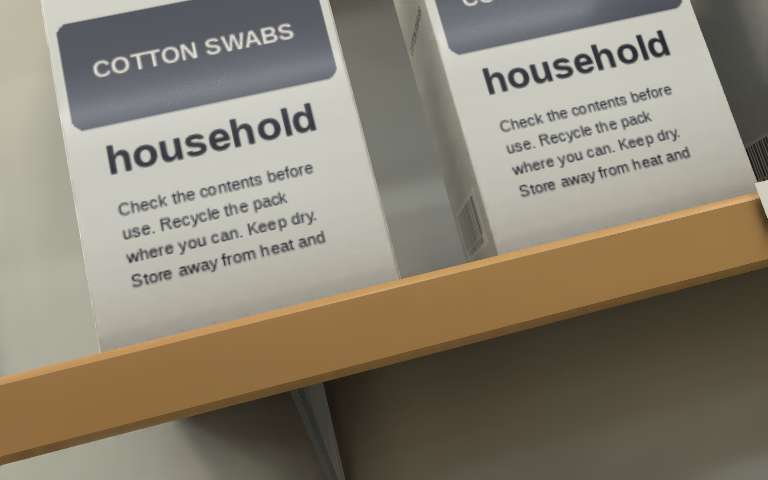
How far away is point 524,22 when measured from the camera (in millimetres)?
200

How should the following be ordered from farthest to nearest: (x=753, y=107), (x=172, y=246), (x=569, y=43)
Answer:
(x=753, y=107) > (x=569, y=43) > (x=172, y=246)

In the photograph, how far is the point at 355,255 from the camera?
0.180m

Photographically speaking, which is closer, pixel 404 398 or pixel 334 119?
pixel 334 119

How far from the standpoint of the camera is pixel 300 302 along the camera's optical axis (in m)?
0.177

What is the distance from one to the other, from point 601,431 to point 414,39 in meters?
0.244

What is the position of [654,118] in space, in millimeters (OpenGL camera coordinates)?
(84, 38, -195)

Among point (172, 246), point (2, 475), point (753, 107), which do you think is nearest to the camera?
point (172, 246)

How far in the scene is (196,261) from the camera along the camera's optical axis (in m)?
0.177

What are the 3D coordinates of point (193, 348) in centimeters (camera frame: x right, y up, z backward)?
(-4.6, -2.6, -15.3)

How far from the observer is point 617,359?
1.181ft

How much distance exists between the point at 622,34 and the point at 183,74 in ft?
0.448

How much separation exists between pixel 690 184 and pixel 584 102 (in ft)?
0.133

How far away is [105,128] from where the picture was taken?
0.183 m

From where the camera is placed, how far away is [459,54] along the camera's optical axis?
19.6cm

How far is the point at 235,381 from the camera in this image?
0.152m

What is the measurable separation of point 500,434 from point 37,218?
0.285 metres

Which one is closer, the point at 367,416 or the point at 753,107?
the point at 753,107

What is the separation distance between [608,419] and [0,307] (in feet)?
1.118

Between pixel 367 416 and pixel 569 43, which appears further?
pixel 367 416

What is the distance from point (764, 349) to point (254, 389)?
33.1cm

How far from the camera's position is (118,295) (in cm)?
17.4

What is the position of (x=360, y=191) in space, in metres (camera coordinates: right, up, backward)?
(-0.007, 0.014, -0.184)
